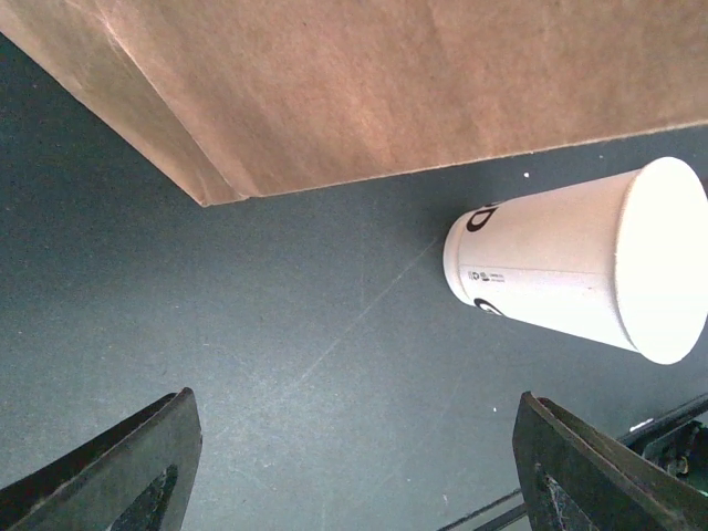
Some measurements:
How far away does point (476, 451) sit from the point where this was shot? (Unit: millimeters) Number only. 283
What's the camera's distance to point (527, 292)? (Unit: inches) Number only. 8
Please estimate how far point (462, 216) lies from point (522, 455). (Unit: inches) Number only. 7
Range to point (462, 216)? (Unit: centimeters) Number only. 26
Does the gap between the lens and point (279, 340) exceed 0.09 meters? Yep.
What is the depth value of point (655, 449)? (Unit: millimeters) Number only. 409
